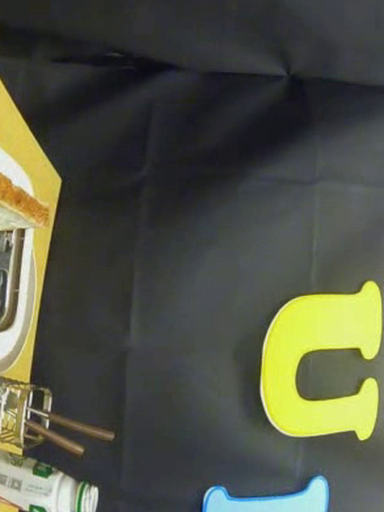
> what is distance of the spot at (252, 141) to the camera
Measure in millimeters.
about 886 mm
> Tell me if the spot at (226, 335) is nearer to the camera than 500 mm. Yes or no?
no
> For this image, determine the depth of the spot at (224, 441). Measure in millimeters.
about 783 mm
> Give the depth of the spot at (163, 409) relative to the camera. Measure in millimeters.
about 781 mm
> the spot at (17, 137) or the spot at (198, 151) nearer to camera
the spot at (17, 137)
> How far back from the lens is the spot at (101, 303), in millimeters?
about 803 mm
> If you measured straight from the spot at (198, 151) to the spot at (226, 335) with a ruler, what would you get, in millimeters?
about 379 mm
